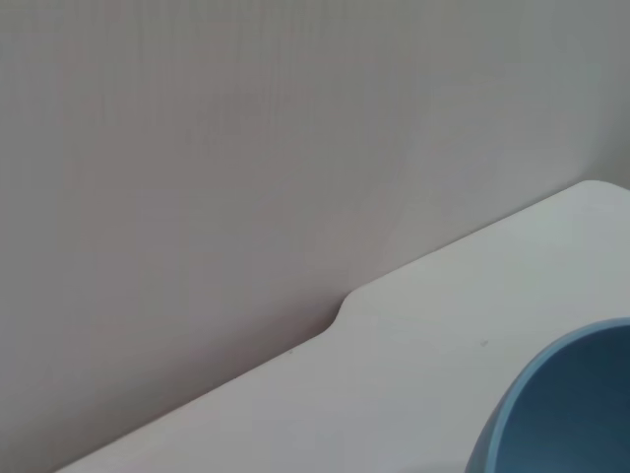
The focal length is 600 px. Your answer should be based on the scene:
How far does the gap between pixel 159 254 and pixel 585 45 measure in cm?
42.6

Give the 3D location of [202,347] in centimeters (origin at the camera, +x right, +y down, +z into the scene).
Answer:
(-6.9, 7.1, 39.1)

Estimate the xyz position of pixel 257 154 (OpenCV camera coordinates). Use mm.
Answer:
(-30, -49, 347)

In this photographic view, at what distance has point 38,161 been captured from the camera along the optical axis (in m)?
0.267

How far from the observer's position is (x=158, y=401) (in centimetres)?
38.7

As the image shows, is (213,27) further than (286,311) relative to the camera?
No

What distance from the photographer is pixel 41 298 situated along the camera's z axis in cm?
30.0

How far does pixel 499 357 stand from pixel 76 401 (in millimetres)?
275

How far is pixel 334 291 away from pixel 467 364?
11.0cm

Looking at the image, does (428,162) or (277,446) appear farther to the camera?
(428,162)

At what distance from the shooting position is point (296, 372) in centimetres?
39.8

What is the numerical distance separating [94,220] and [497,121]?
0.343 metres

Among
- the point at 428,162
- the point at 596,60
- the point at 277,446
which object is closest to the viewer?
the point at 277,446

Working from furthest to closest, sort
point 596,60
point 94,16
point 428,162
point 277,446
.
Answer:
point 596,60
point 428,162
point 277,446
point 94,16

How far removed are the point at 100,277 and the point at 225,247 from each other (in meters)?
0.077

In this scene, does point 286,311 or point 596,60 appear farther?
point 596,60

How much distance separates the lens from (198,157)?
0.321 meters

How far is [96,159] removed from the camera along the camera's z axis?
28.4 centimetres

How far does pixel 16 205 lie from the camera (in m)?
0.271

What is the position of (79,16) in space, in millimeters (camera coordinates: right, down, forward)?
(-95, -92, 251)

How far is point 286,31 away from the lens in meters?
0.321

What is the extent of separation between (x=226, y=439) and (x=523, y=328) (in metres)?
0.233

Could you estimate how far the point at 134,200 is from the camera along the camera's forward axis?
30.8cm
